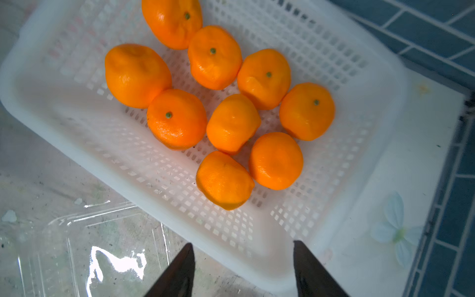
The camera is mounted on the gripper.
The picture puts the basket at a depth of 18.0 centimetres.
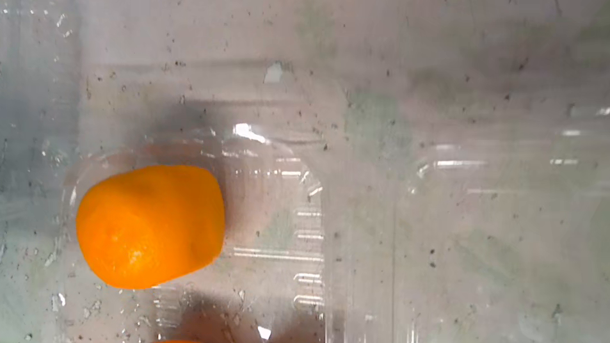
The picture puts the orange @ column 152, row 218 at a depth of 20.5 centimetres.
